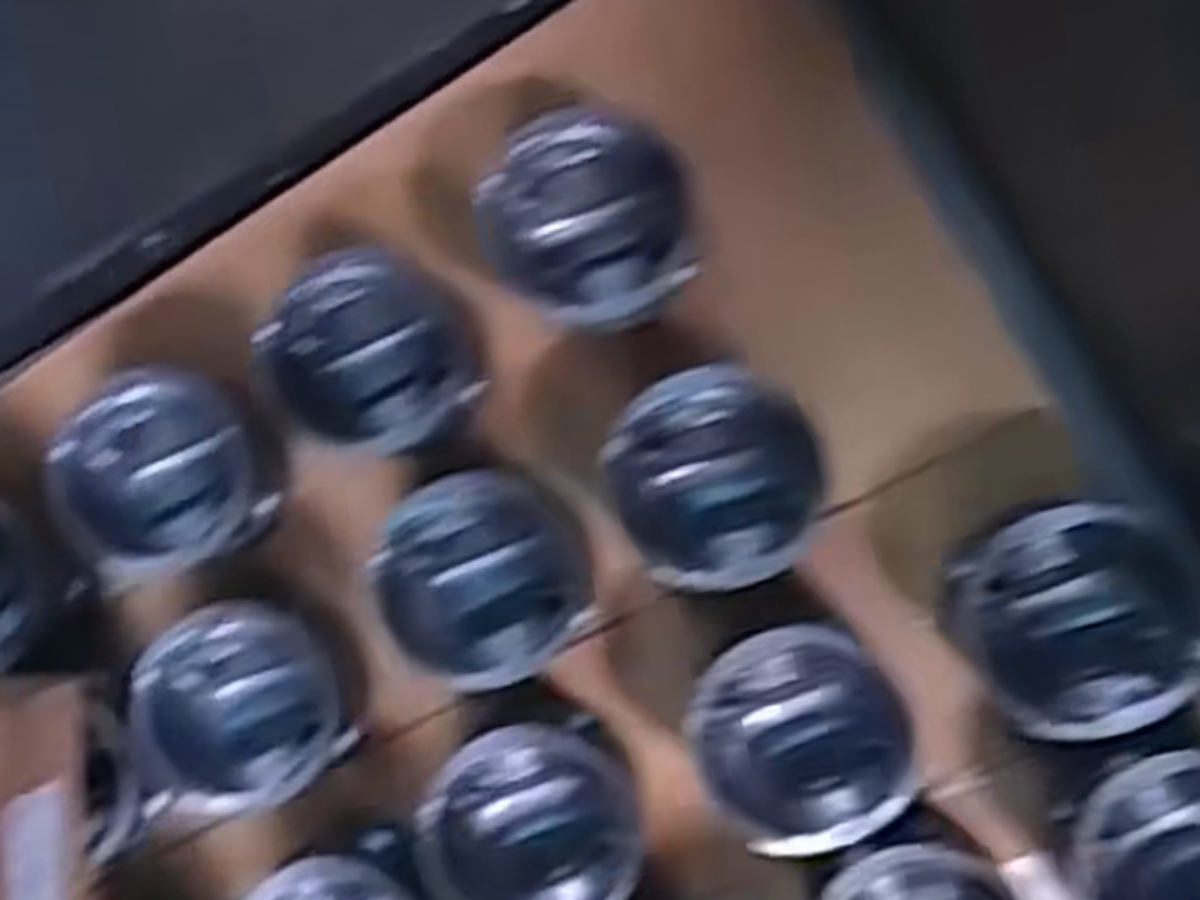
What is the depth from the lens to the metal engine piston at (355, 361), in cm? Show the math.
Edge pixels: (286, 289), (459, 427)
Real size across the line of sight ≈ 9.4 cm
Size in the image = √((459 − 286)² + (427 − 289)²) = 221 px
Focal length ≈ 1520 px
Distance = focal length × real size / size in the image = 1520 × 9.4 / 221 = 64.7 cm
